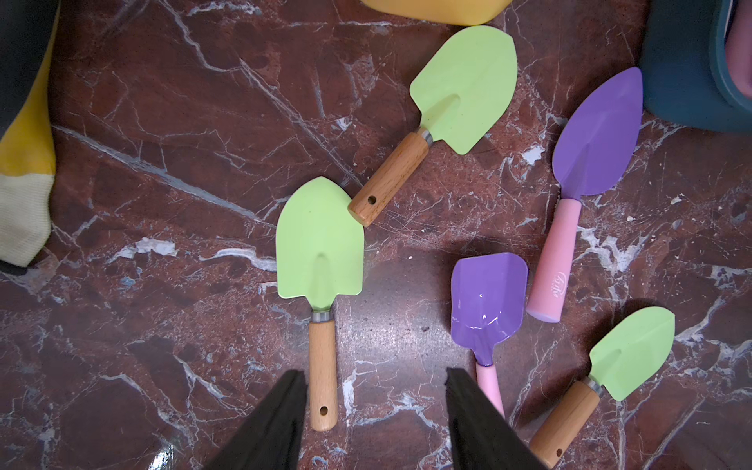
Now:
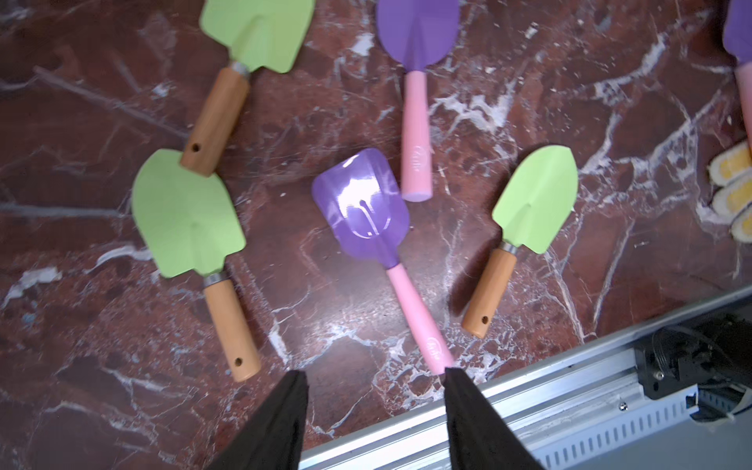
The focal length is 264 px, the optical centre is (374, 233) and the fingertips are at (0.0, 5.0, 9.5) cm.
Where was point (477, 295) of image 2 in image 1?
[552, 421]
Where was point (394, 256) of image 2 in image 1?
[490, 355]
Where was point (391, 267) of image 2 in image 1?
[485, 365]
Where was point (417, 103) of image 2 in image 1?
[569, 231]
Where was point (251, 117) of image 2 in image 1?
[411, 178]
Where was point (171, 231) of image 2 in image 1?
[299, 254]
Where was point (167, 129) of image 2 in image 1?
[333, 159]
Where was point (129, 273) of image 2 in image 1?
[240, 276]
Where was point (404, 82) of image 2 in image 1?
[560, 204]
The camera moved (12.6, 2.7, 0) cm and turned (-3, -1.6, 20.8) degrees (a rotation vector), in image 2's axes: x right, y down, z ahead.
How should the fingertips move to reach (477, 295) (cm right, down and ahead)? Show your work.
Same point in image 1: (552, 421)
Lens distortion: small
With the camera's turn undone = (552, 421) rotated by (3, 1.6, -20.8) degrees = (610, 330)
Disparity in x = 610 − 477 = 133 px
Pixels from centre = 610 − 374 = 236 px
Depth = (focal length × move right − pixels from centre × move ahead) / disparity = (264 × 12.6 − 236 × 0) / 133 = (3326.4 − 0) / 133 = 3326.4 / 133 = 25.0 cm
Right of the camera ≈ 9.8 cm
Down from the camera ≈ 5.4 cm
Offset = (right, down, depth) − fingertips = (9.8, 5.4, 25.0) − (0.0, 5.0, 9.5) = (9.8, 0.4, 15.5) cm
Would closing now pinch that exact spot? no
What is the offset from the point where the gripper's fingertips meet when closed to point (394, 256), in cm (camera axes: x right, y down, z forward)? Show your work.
Same point in image 1: (490, 355)
Lens distortion: small
With the camera's turn undone = (490, 355) rotated by (3, 1.6, -20.8) degrees = (530, 291)
Disparity in x = 530 − 394 = 136 px
Pixels from centre = 530 − 374 = 156 px
Depth = (focal length × move right − pixels from centre × move ahead) / disparity = (264 × 12.6 − 156 × 0) / 136 = (3326.4 − 0) / 136 = 3326.4 / 136 = 24.5 cm
Right of the camera = (x − centre x) × depth / focal length = (394 − 374) × 24.5 / 264 = 1.9 cm
Down from the camera = (y − centre y) × depth / focal length = (256 − 233) × 24.5 / 264 = 2.1 cm
Offset = (right, down, depth) − fingertips = (1.9, 2.1, 24.5) − (0.0, 5.0, 9.5) = (1.9, -2.9, 15.0) cm
Would closing now pinch that exact spot? no
